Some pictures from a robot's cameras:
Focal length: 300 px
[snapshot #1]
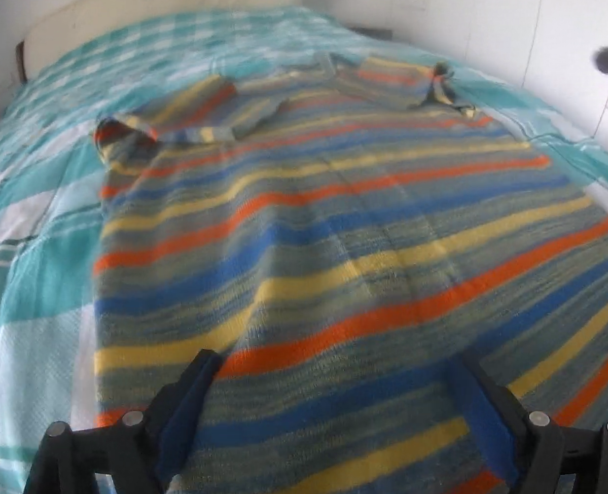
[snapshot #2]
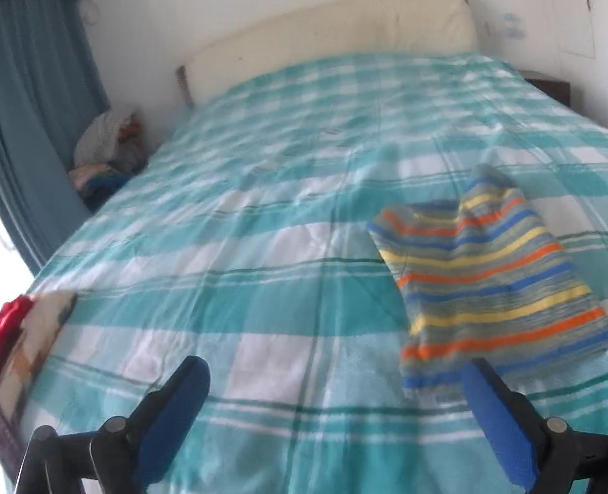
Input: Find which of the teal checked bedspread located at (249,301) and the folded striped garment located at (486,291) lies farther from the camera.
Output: teal checked bedspread
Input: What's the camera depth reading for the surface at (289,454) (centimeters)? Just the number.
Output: 18.6
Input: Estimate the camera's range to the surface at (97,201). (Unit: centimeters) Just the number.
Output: 162.6
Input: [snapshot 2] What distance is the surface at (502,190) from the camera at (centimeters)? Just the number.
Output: 31.9
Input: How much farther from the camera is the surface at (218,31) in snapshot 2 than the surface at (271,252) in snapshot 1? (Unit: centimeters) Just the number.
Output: 133.8
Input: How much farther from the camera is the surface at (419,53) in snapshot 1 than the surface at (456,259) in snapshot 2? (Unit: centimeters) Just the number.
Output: 22.8
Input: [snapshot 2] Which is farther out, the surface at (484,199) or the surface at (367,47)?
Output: surface at (367,47)
